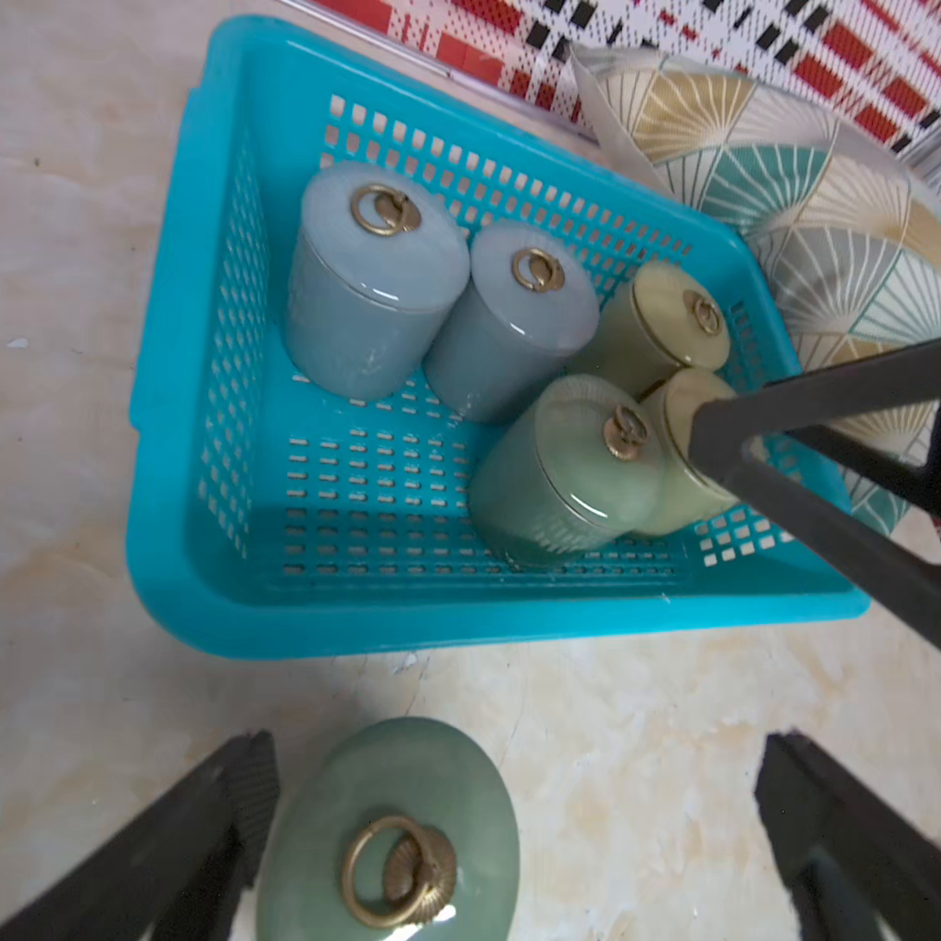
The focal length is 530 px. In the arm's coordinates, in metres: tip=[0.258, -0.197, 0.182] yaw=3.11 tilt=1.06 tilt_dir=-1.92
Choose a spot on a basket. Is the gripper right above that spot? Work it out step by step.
Basket: at (488, 629)
Going straight down, the gripper lands at: (378, 770)
Gap right in the picture: about 0.028 m
Gap up in the picture: about 0.039 m
Picture right, in the arm's axes = (cos(yaw), sin(yaw)) = (cos(3.11), sin(3.11)) = (-1.000, 0.032)
Picture up, in the arm's axes = (-sin(yaw), cos(yaw)) = (-0.032, -1.000)
Move = gap right * picture right + gap up * picture up = 0.028 * (-1.000, 0.032) + 0.039 * (-0.032, -1.000) = (-0.029, -0.038) m
Goal = tip + move = (0.258, -0.197) + (-0.029, -0.038) = (0.229, -0.235) m
Length of the move = sqrt((-0.029)^2 + (-0.038)^2) = 0.048 m
Lined up (within 0.02 m)? 0.048 >= 0.02, so no
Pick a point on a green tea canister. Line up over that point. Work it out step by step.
Green tea canister: at (391, 830)
Going straight down, the gripper lands at: (378, 770)
Gap right in the picture: about 0.005 m
Gap up in the picture: about -0.014 m
Picture right, in the arm's axes = (cos(yaw), sin(yaw)) = (cos(3.11), sin(3.11)) = (-1.000, 0.032)
Picture up, in the arm's axes = (-sin(yaw), cos(yaw)) = (-0.032, -1.000)
Move = gap right * picture right + gap up * picture up = 0.005 * (-1.000, 0.032) + (-0.014) * (-0.032, -1.000) = (-0.005, 0.014) m
Goal = tip + move = (0.258, -0.197) + (-0.005, 0.014) = (0.253, -0.183) m
Length of the move = sqrt((-0.005)^2 + 0.014^2) = 0.015 m
Lined up before moving (within 0.02 m)? 0.015 < 0.02, so yes
